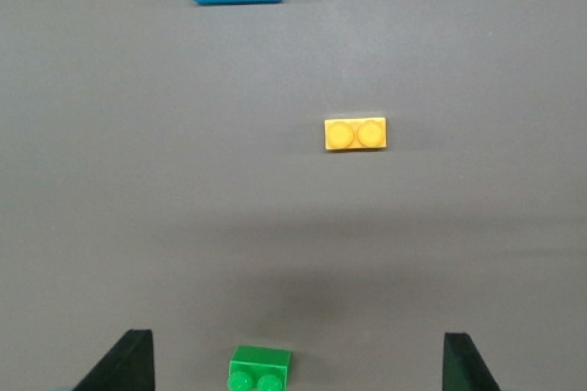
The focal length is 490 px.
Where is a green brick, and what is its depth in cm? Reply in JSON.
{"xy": [259, 370], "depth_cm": 52.6}
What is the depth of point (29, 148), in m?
0.55
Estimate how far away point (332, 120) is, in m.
0.51
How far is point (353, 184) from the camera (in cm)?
54.5
